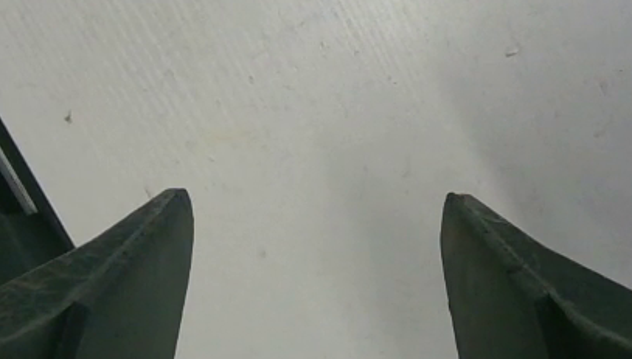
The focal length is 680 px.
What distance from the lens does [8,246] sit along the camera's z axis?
0.346m

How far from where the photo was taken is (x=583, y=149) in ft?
0.731

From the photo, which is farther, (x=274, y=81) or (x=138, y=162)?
(x=138, y=162)

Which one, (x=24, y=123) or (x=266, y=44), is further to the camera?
(x=24, y=123)

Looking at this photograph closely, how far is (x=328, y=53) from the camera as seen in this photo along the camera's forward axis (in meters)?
0.245

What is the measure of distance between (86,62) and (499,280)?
0.770 ft

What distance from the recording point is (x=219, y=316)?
12.09 inches

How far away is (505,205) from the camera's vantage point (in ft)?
0.786

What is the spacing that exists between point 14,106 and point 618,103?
0.841 feet

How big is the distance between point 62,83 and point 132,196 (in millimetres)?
59

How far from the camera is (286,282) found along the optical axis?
11.29 inches

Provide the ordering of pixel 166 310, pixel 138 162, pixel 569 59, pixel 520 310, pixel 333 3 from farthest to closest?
1. pixel 138 162
2. pixel 333 3
3. pixel 569 59
4. pixel 166 310
5. pixel 520 310

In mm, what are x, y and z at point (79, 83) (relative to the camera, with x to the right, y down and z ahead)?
(-103, -42, 293)

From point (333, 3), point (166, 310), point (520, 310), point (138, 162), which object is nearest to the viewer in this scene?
point (520, 310)

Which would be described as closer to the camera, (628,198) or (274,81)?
(628,198)

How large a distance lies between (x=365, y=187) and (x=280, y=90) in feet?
0.161

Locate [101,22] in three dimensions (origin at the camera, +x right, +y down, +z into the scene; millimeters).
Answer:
(-89, -65, 278)

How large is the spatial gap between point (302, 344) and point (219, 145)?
9.2cm

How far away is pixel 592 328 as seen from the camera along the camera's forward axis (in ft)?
0.245

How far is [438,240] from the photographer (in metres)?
0.254

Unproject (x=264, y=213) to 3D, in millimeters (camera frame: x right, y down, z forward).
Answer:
(-21, 14, 280)

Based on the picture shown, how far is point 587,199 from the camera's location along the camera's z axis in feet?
0.749

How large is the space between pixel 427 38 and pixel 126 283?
15.8 centimetres
